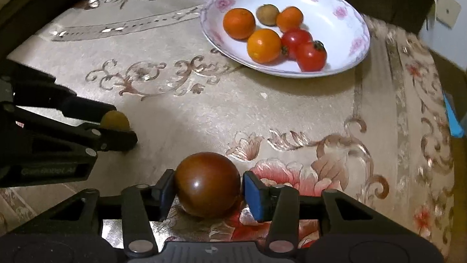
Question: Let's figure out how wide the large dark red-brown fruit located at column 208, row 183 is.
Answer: Approximately 3.5 cm.

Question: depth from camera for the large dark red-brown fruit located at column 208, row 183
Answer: Approximately 11.9 cm.

